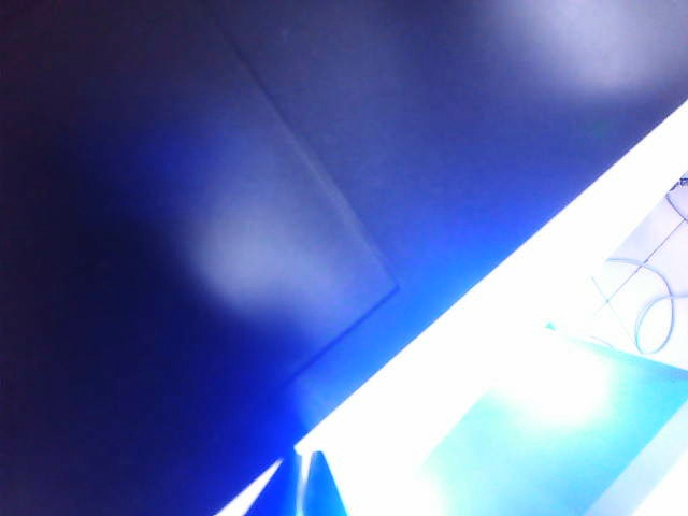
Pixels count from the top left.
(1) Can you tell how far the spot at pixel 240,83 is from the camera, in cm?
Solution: 7.5
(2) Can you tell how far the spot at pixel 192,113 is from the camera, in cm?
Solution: 7.3
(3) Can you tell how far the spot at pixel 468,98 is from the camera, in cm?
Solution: 8.8
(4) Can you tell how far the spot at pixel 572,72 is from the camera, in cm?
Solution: 9.5
